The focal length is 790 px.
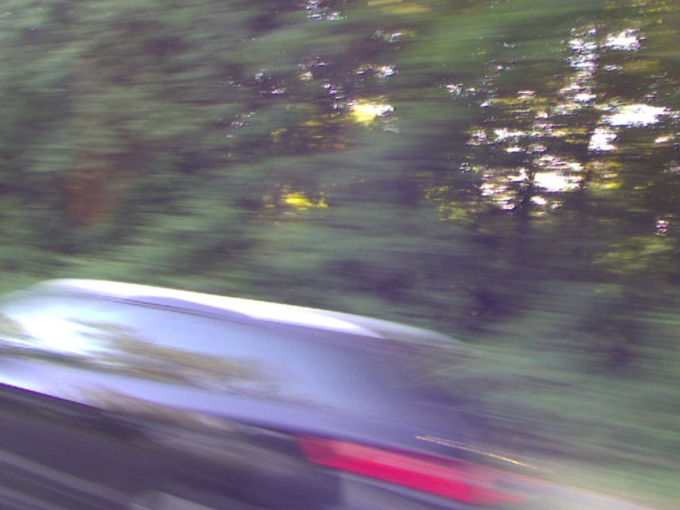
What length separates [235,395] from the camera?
3.63 meters

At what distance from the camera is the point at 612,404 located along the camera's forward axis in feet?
29.4

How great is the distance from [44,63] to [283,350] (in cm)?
1256

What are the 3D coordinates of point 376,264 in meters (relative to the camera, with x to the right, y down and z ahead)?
(0.57, 0.15, 12.16)

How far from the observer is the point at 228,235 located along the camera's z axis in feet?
46.8

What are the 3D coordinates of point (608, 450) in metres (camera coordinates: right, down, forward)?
(2.96, 2.08, 8.50)

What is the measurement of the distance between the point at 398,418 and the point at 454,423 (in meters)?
0.37

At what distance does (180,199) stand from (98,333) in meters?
12.8

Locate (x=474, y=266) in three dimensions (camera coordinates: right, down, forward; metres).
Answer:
(2.24, 0.19, 13.13)

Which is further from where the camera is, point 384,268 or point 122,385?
point 384,268

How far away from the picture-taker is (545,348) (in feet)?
35.7

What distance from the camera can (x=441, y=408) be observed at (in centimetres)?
355

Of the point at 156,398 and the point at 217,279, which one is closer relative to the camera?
the point at 156,398

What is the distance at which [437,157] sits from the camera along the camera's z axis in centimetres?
1468

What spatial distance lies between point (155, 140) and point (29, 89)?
2.37 metres

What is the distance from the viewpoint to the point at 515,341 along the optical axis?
1075cm

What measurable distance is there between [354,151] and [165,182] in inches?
149

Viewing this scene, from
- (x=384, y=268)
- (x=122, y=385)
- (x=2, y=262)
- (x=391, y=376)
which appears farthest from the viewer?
(x=2, y=262)

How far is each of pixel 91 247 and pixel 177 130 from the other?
277 cm

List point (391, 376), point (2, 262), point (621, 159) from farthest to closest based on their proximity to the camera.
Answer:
point (621, 159), point (2, 262), point (391, 376)

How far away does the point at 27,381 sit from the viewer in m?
4.15

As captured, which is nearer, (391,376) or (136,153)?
(391,376)

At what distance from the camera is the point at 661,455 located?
8.57 m
